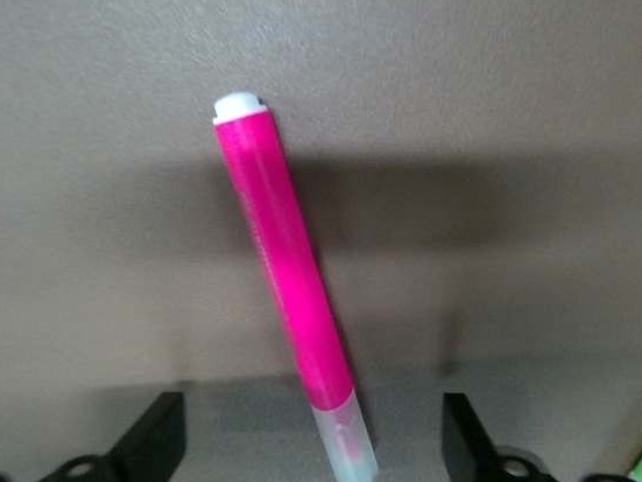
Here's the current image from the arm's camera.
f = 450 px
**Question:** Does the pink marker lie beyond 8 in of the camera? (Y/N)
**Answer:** N

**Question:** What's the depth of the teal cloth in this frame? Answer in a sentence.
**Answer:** The camera can't see the teal cloth from here.

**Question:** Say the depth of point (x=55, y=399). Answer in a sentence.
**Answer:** It's 6.5 in away.

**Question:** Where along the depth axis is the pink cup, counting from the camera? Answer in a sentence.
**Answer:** I don't see any pink cup in this image.

